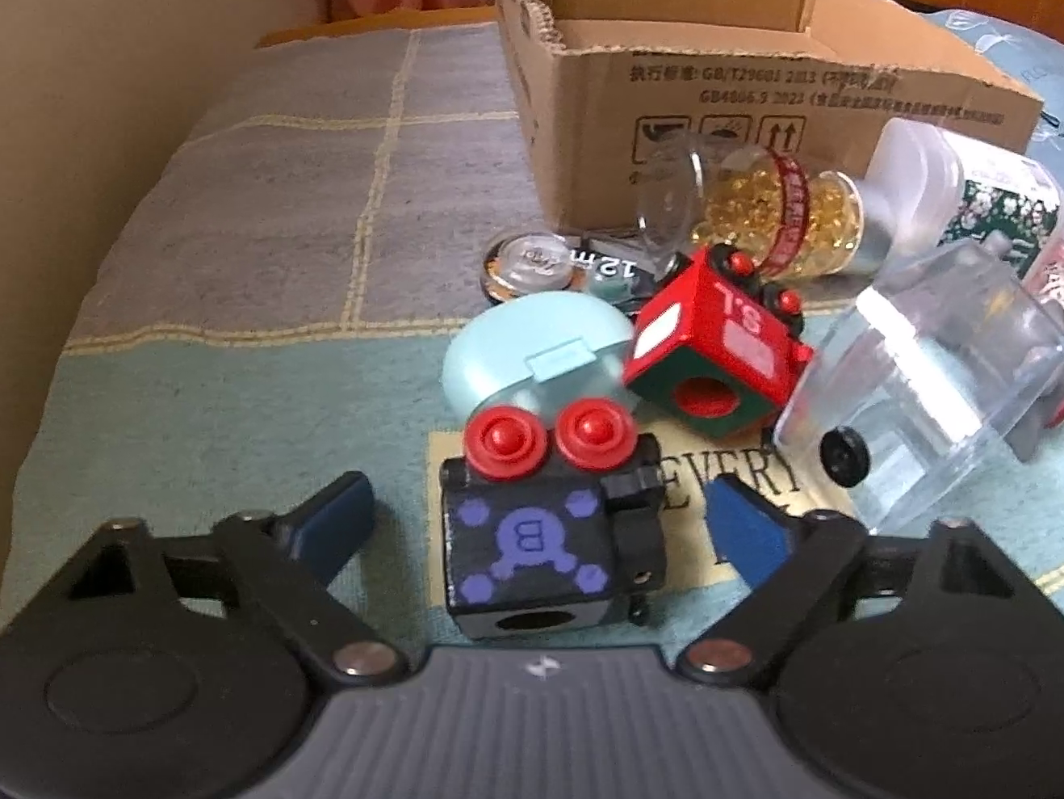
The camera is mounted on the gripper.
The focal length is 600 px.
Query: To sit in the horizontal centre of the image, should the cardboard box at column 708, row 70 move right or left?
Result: left
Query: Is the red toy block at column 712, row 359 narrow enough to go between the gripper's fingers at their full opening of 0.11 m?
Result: yes
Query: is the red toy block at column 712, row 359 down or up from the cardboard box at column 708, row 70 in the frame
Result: down
